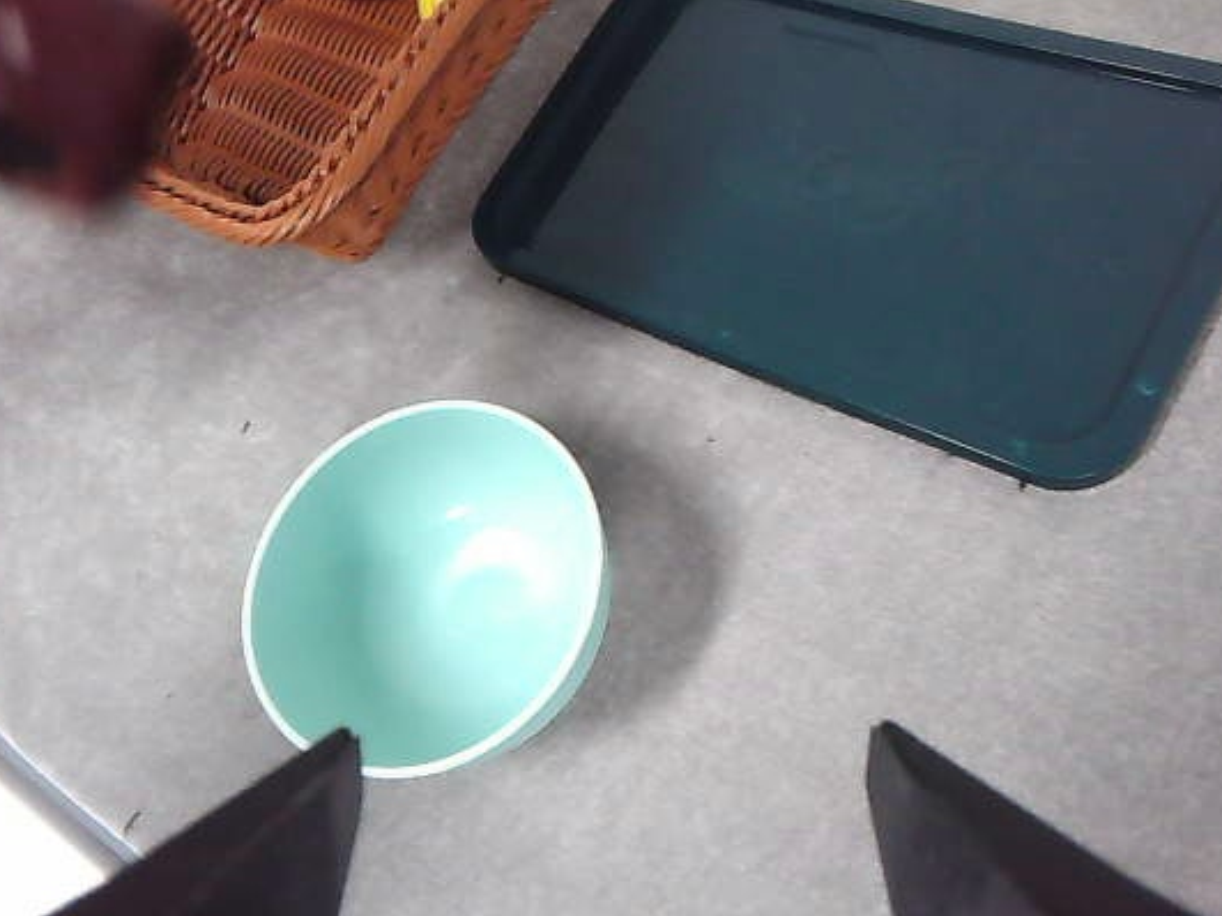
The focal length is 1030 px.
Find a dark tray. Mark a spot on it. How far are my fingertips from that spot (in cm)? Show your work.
Where the fingertips would meet: at (620, 759), depth ≈ 12.3 cm
Dark tray: at (894, 217), depth ≈ 37.2 cm
Forward = object depth − fingertip depth = 37.2 − 12.3 = 24.9 cm
Right of the fingertips ≈ 10.0 cm
Down from the fingertips ≈ -13.4 cm
Straight-line distance = √(forward² + right² + down²) = √(24.9² + 10.0² + (-13.4)²) = 30.0 cm
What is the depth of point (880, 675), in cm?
31.9
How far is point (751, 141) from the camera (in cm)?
40.4
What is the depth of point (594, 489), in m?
0.373
